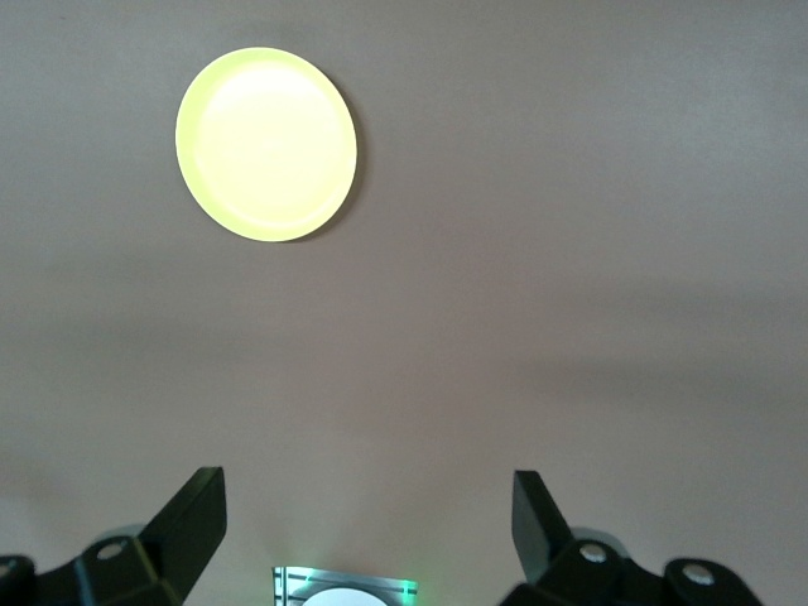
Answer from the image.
**Does the yellow plate at [265, 125] fit in 400 mm of space side to side? Return a boolean.**
true

